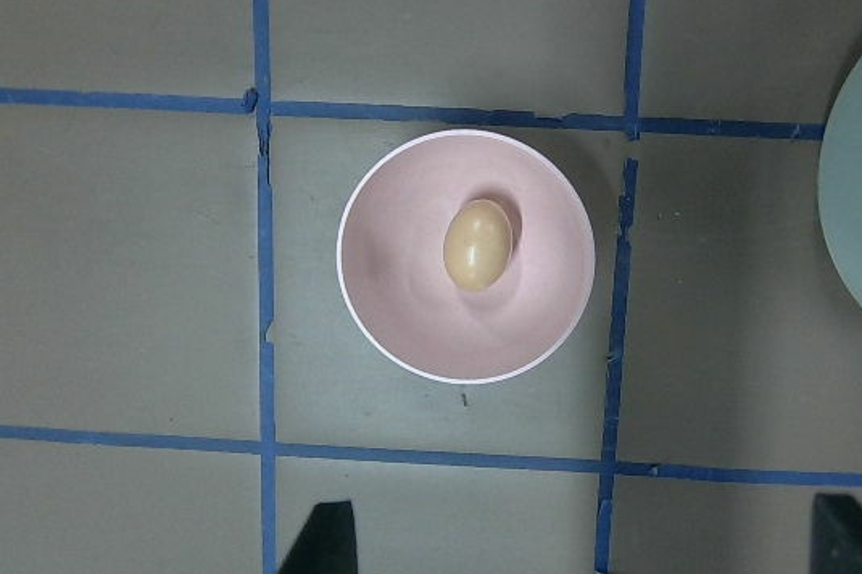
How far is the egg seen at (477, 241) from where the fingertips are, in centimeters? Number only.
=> 30.8
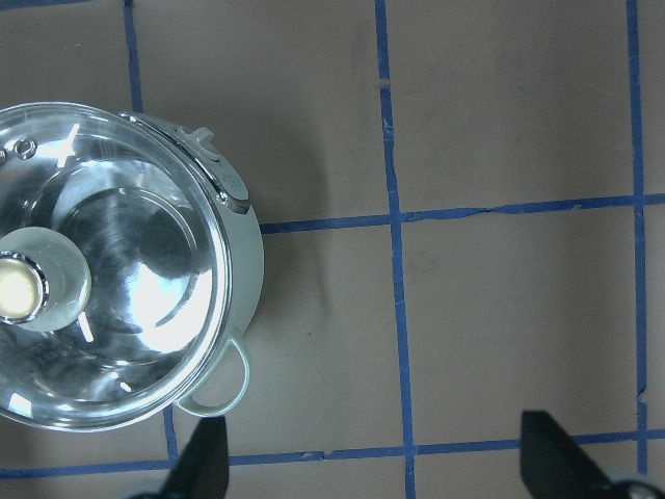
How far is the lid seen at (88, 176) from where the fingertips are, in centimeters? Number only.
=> 33.9
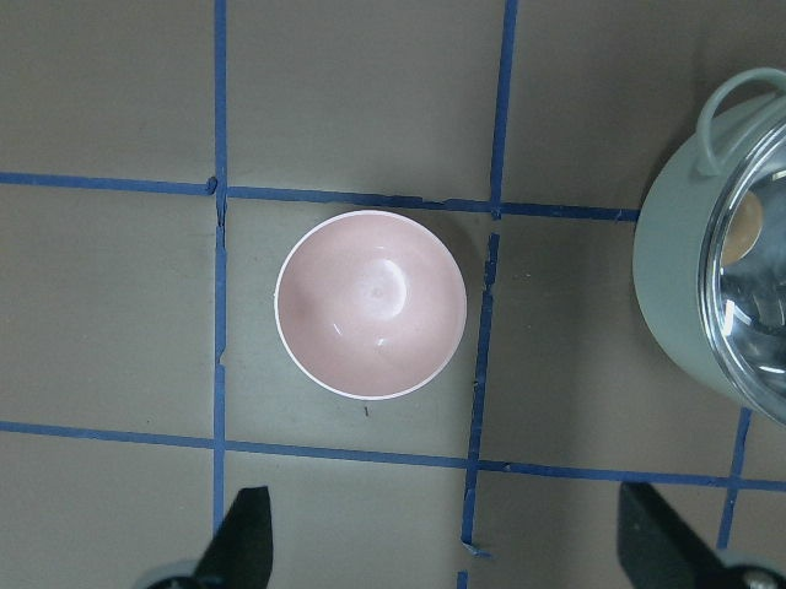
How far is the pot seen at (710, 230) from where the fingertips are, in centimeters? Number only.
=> 29.4
